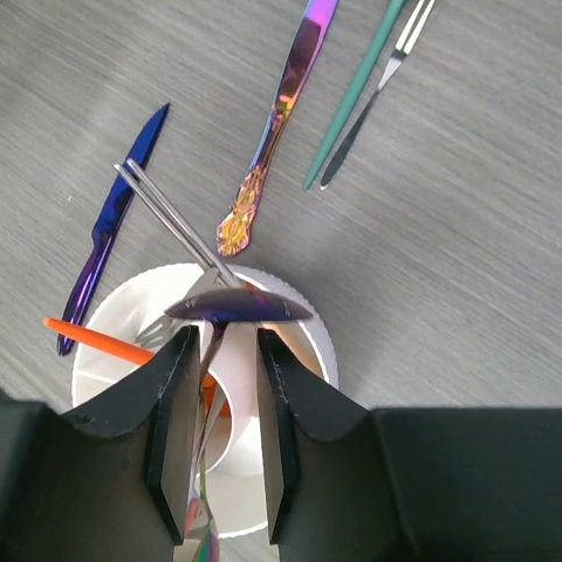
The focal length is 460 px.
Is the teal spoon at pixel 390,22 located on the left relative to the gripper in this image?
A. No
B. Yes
A
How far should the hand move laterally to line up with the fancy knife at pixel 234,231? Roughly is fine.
right by 2 mm
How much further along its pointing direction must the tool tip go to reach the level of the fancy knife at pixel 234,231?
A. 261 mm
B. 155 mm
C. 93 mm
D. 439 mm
B
